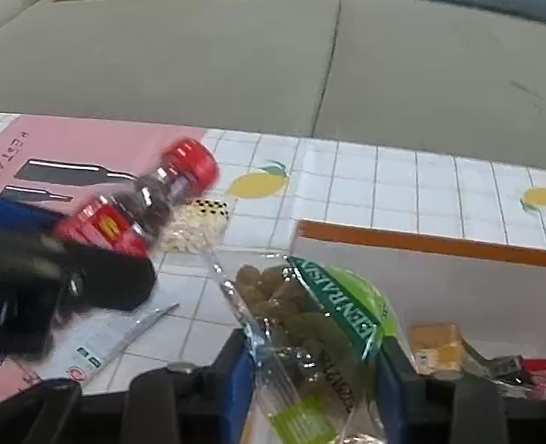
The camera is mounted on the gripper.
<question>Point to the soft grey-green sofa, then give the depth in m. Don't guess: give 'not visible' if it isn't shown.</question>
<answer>(x=401, y=66), 0.850 metres</answer>
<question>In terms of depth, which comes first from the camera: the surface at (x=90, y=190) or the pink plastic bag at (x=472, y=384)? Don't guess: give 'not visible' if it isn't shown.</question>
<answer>not visible</answer>
